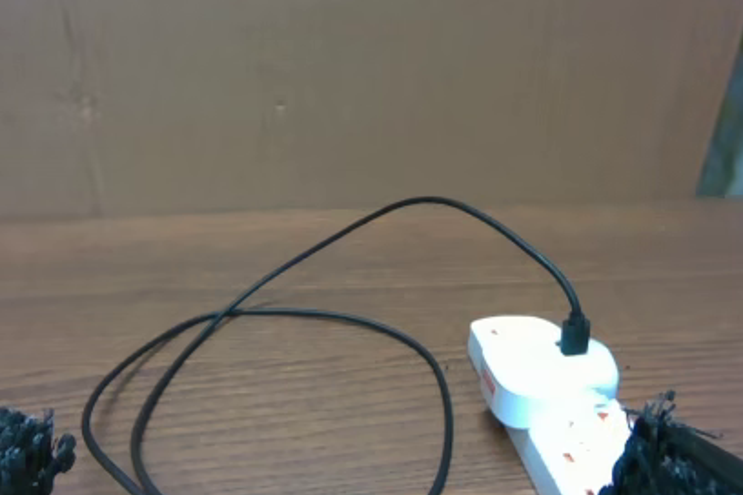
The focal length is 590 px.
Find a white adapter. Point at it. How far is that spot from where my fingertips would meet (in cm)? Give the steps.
Where the fingertips would meet: pixel (339, 445), depth ≈ 9.5 cm
White adapter: pixel (550, 392), depth ≈ 30.5 cm
Ahead = object depth - fingertip depth = 30.5 - 9.5 = 21.0 cm
Right of the fingertips ≈ 10.9 cm
Down from the fingertips ≈ 5.0 cm
Total distance = √(ahead² + right² + down²) = √(21.0² + 10.9² + 5.0²) = 24.2 cm
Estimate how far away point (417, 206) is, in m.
0.650
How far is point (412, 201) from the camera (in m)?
0.603
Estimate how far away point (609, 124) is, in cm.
63.4
